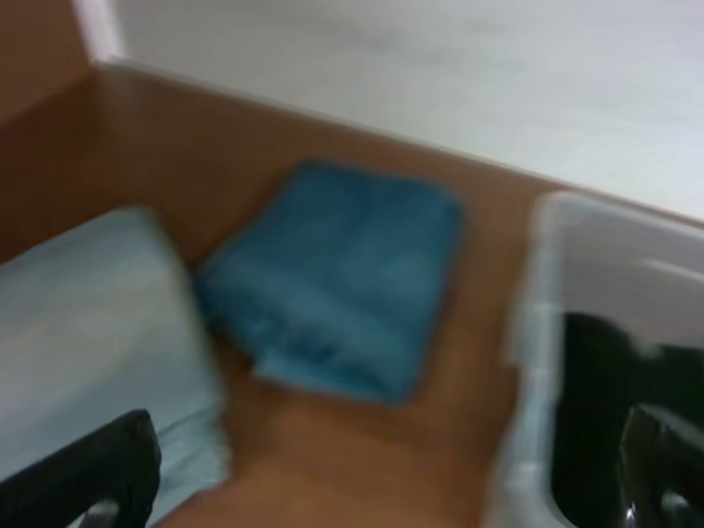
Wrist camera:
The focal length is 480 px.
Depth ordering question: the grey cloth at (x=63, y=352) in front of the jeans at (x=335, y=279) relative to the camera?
Yes

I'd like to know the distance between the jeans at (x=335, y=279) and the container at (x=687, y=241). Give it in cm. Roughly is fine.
29 cm

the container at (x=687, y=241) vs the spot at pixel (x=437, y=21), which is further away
The spot at pixel (x=437, y=21)

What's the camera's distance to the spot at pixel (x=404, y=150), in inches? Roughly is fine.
26 in

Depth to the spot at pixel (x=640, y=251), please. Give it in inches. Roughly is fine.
15 in

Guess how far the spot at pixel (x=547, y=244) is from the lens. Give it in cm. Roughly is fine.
35 cm

